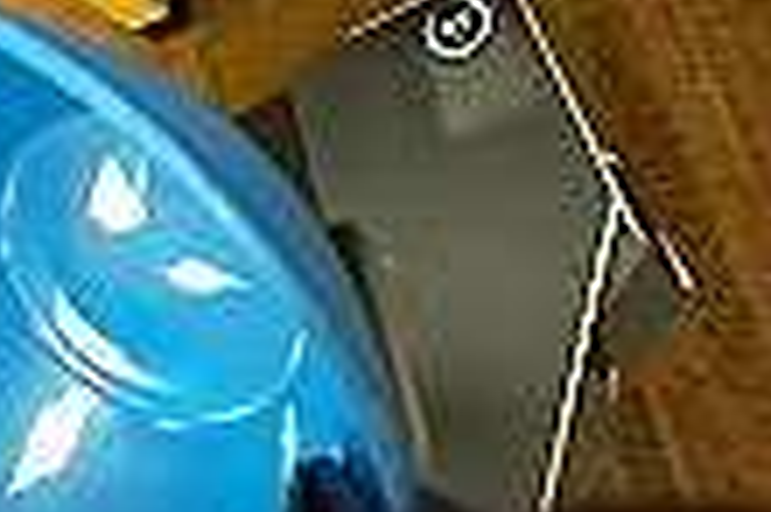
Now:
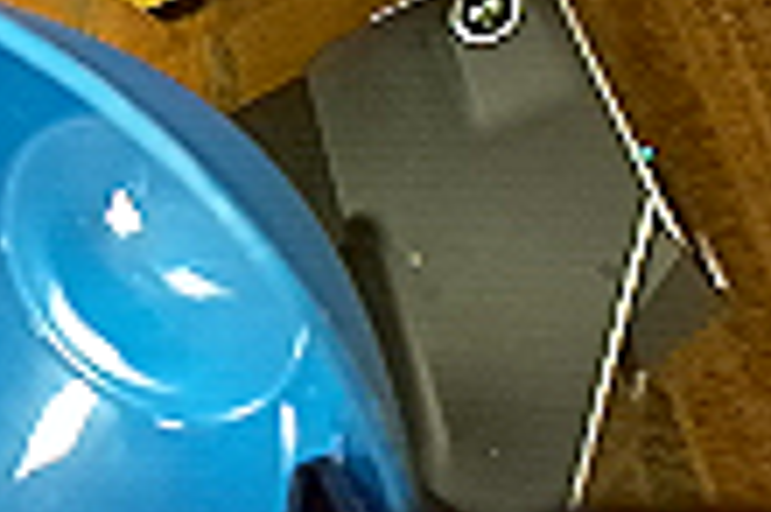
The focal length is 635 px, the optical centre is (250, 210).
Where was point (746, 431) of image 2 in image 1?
[720, 430]
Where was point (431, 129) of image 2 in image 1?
[407, 139]
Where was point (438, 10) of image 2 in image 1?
[410, 25]
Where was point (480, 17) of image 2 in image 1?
[451, 31]
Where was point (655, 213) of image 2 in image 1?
[619, 216]
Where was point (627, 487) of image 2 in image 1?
[608, 487]
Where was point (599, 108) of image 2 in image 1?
[564, 116]
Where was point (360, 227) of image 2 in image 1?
[341, 233]
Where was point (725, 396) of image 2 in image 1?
[698, 396]
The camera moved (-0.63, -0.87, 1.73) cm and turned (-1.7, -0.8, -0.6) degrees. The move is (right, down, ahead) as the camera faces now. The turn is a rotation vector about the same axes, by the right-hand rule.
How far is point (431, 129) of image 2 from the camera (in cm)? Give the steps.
Same point in image 1: (407, 139)
Lens distortion: small
With the camera's turn undone = (407, 139) rotated by (1.7, 0.8, 0.6) degrees = (418, 121)
Disparity in x = 418 - 431 = -13 px
Pixels from centre = 418 - 250 = 168 px
Depth = (focal length * move right - pixels from centre * move ahead) / disparity = (635 * (-0.63) - 168 * 1.73) / (-13) = (-400.05 - 290.64) / (-13) = -690.69 / (-13) = 53.1 cm
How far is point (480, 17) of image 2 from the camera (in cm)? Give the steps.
Same point in image 1: (451, 31)
Lens distortion: small
With the camera's turn undone = (451, 31) rotated by (1.7, 0.8, 0.6) degrees = (465, 12)
Disparity in x = 465 - 480 = -15 px
Pixels from centre = 465 - 250 = 215 px
Depth = (focal length * move right - pixels from centre * move ahead) / disparity = (635 * (-0.63) - 215 * 1.73) / (-15) = (-400.05 - 371.95) / (-15) = -772 / (-15) = 51.5 cm
